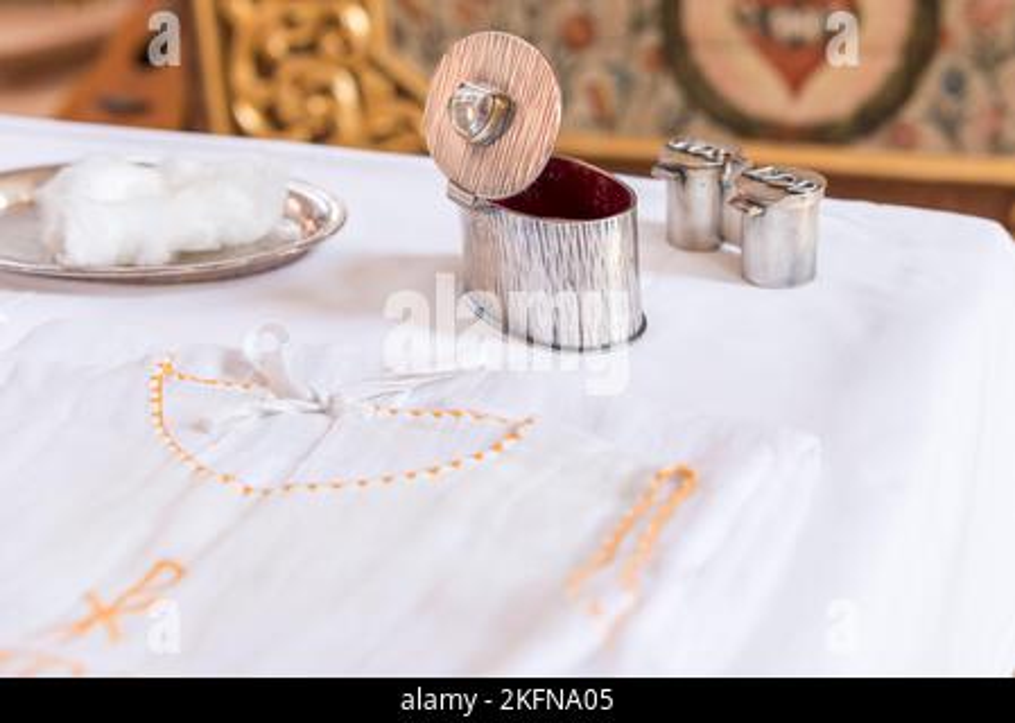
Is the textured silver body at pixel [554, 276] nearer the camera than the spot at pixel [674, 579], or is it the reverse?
spot at pixel [674, 579]
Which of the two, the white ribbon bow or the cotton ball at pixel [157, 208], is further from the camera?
cotton ball
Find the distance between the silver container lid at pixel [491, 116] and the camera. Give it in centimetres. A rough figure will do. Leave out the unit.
93
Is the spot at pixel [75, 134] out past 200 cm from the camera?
No
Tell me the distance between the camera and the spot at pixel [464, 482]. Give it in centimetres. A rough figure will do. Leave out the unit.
79
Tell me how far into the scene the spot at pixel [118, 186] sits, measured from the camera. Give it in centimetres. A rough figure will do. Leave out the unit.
103
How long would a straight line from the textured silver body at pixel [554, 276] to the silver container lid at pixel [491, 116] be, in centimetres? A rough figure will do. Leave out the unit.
8
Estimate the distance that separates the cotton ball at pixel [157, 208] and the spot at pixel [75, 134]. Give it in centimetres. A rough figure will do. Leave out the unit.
26
